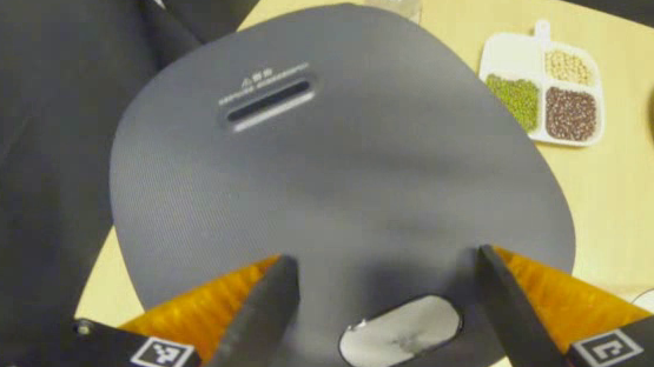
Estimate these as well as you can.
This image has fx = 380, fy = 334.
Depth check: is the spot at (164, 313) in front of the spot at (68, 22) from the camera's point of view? Yep.
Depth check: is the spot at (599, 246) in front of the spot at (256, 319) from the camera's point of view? Nope.
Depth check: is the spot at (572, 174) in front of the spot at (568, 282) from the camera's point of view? Nope.
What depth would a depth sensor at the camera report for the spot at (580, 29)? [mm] Around 448 mm.
